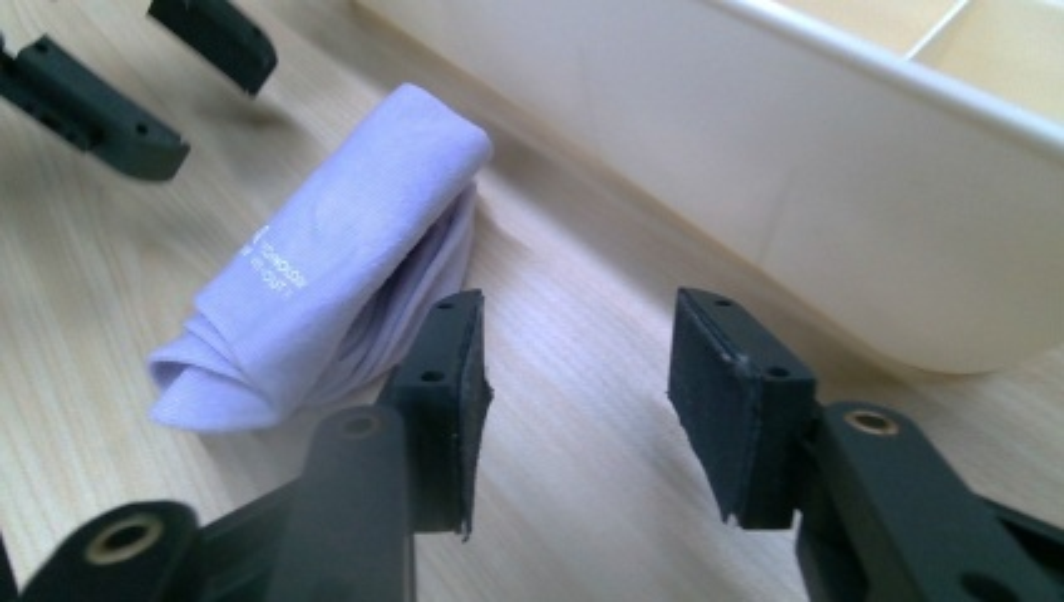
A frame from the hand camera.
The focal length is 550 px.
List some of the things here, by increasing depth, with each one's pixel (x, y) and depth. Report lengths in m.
white plastic box: [897, 166]; 0.085 m
folded lavender cloth: [335, 287]; 0.131 m

